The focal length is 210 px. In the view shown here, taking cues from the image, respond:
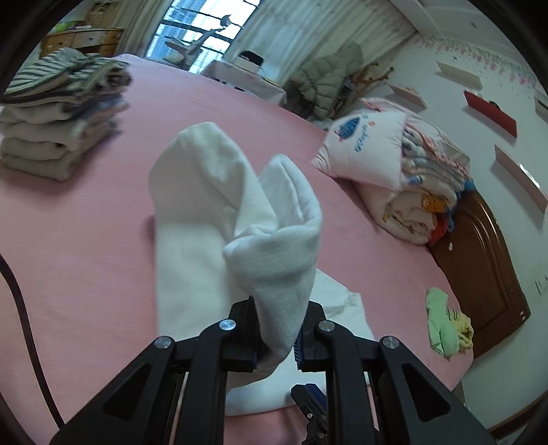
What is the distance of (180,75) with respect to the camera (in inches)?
32.21

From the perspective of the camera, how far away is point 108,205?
22.8 centimetres

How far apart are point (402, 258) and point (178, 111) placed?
962 mm

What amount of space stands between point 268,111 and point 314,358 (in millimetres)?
1234

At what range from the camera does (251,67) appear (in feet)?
4.687

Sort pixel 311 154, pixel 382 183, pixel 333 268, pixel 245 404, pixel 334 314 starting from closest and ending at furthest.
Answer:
pixel 245 404
pixel 334 314
pixel 333 268
pixel 382 183
pixel 311 154

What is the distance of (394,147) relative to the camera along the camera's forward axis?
63.1cm

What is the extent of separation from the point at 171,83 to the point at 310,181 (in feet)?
2.438

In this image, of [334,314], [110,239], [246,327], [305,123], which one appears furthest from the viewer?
[305,123]

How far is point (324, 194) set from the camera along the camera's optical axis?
66.5 centimetres

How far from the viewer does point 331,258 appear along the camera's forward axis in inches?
17.63

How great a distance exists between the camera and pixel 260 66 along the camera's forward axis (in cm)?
146.3

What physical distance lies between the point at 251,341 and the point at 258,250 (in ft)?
0.119

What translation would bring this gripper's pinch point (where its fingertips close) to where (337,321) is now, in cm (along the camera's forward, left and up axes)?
(18.9, -10.9, -11.5)

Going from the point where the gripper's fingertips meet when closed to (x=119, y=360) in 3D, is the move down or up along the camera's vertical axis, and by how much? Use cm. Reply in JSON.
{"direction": "down", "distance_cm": 8.7}

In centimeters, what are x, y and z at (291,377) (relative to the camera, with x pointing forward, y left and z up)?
(20.7, -2.2, -17.1)

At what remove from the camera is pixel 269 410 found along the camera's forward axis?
17.4 centimetres

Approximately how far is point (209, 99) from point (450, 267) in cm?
143.6

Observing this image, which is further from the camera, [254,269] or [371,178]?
[371,178]

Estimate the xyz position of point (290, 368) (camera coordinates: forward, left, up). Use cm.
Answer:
(21.4, -2.1, -16.3)

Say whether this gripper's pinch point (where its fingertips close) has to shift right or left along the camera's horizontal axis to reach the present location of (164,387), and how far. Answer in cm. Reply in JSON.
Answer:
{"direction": "left", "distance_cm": 3.4}

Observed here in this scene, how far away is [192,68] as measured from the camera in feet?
4.587

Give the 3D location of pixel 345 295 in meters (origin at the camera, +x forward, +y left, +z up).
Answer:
(0.371, -0.138, -0.119)

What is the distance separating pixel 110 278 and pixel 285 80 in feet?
7.318

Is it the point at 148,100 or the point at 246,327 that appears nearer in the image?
the point at 246,327

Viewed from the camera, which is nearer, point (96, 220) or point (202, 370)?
point (202, 370)

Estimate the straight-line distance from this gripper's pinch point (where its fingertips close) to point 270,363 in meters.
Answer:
0.058
